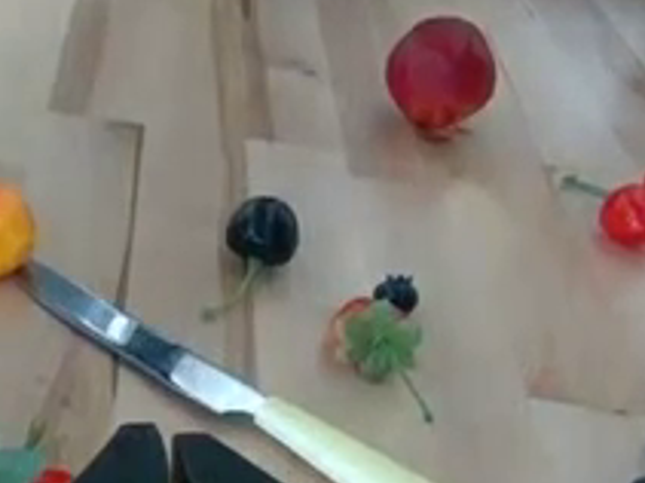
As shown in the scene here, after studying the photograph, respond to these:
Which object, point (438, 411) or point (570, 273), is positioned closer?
point (438, 411)

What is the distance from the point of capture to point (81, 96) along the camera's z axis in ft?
1.430

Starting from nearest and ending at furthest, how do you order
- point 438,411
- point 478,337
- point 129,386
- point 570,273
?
point 129,386
point 438,411
point 478,337
point 570,273

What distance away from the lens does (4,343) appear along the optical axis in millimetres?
297

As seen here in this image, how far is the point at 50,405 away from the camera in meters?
0.280

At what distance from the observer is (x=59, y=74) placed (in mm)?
448

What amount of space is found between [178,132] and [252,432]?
6.91 inches

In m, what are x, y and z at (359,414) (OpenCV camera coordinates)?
(0.010, 0.053, 0.313)

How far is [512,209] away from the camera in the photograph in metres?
0.436

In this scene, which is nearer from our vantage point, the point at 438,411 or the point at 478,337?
the point at 438,411

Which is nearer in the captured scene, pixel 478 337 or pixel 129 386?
pixel 129 386

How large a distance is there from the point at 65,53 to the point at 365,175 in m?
0.156

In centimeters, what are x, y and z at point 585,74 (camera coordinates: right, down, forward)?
(13.2, -8.7, 57.4)

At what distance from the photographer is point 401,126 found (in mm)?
479

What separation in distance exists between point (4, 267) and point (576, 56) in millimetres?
380

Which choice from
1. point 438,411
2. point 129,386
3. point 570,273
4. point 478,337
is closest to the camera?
point 129,386

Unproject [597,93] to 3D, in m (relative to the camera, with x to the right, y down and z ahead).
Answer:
(0.133, -0.074, 0.554)

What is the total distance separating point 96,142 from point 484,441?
19.6cm

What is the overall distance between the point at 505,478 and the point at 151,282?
0.128m

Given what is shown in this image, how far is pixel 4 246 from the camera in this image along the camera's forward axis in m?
0.311

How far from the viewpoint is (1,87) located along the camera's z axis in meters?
0.428

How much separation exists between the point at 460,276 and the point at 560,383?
0.057 metres

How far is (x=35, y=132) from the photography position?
403mm
